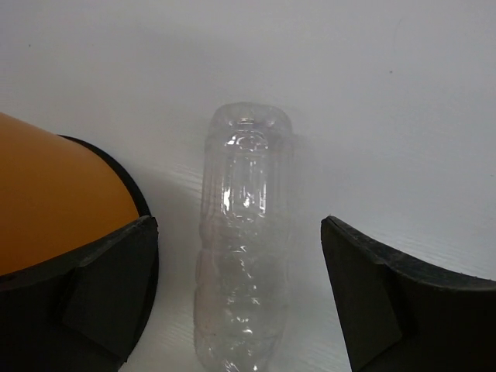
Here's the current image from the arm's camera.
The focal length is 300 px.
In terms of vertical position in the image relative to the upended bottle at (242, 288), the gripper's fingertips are further up.
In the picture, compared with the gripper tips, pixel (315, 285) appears lower.
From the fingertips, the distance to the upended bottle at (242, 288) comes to 10.3cm.
